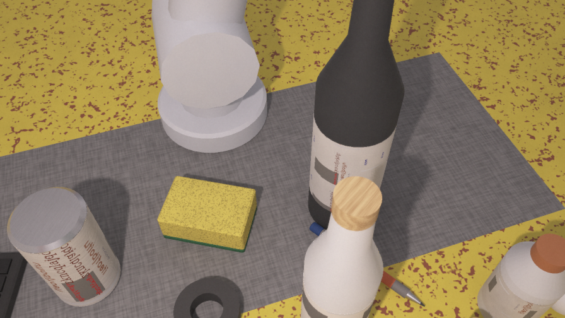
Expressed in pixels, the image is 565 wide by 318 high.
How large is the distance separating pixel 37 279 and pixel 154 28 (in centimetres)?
30.0

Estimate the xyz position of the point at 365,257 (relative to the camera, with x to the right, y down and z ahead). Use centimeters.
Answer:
(5.7, 6.8, 34.5)

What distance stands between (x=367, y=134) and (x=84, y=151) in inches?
14.98

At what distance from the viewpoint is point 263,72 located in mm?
717

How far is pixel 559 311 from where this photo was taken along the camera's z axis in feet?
1.58

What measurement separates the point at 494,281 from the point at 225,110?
1.145ft

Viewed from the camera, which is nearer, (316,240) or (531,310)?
(316,240)

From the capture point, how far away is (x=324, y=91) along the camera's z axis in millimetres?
417

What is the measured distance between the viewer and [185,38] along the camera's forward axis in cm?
49.8

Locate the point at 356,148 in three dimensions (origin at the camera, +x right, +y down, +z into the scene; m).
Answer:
(0.065, -0.009, 0.438)

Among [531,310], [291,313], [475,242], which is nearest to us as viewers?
[531,310]

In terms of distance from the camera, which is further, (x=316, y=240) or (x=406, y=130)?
(x=406, y=130)

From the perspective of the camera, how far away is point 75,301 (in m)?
0.49

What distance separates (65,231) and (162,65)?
0.19 metres

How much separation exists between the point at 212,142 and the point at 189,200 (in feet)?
0.31

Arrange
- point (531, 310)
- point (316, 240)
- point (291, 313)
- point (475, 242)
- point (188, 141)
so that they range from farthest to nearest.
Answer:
point (188, 141), point (475, 242), point (291, 313), point (531, 310), point (316, 240)

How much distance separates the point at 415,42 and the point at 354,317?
0.49m

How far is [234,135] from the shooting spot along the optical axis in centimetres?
60.9

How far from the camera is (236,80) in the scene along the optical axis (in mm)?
554

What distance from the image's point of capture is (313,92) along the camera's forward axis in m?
0.69

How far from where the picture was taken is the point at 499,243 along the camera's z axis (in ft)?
1.79

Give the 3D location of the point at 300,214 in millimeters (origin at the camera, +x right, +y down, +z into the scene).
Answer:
(20, 63, 571)

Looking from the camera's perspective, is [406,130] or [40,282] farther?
[406,130]
